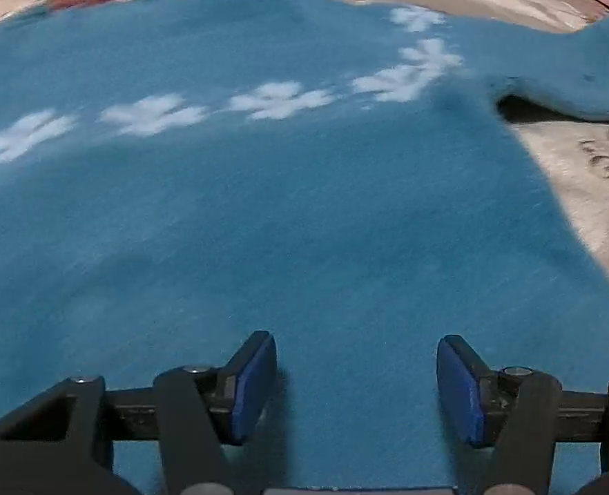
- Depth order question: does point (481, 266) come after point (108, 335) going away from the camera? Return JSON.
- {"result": true}
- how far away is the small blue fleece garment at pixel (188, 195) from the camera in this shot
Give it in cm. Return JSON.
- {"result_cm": 22.1}
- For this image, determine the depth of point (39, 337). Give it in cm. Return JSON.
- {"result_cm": 16.9}
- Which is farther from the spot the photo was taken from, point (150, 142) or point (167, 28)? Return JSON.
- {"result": "point (167, 28)"}
